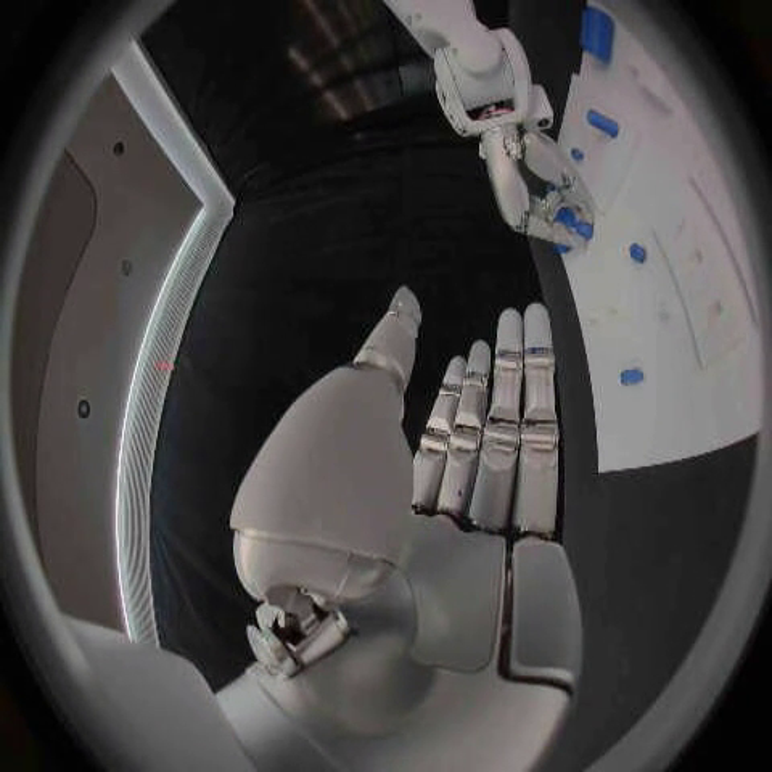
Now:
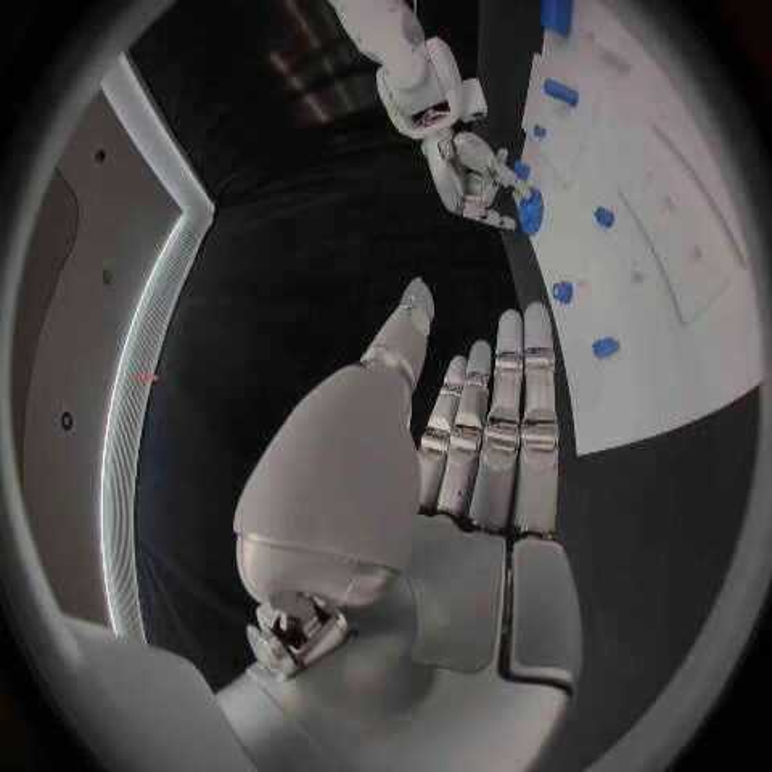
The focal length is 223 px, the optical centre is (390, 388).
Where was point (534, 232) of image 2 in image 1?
[567, 253]
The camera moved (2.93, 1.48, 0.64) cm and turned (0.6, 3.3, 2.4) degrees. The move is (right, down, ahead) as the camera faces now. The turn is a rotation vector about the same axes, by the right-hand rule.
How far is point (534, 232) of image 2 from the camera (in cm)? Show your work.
Match in image 1: (567, 253)
Lens distortion: too large to triangulate
Estimated depth ≈ 25.3 cm
